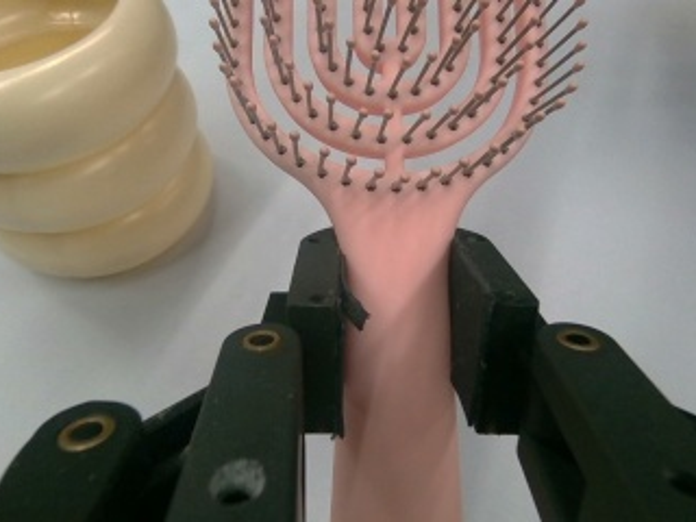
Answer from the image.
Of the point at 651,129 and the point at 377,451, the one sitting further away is the point at 651,129.
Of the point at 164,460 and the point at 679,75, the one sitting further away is the point at 679,75.
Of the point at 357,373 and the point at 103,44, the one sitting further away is the point at 103,44.
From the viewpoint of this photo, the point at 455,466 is 10 centimeters away.
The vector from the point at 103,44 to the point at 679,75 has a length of 32 centimeters.
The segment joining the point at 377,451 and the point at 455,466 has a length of 2 centimeters.
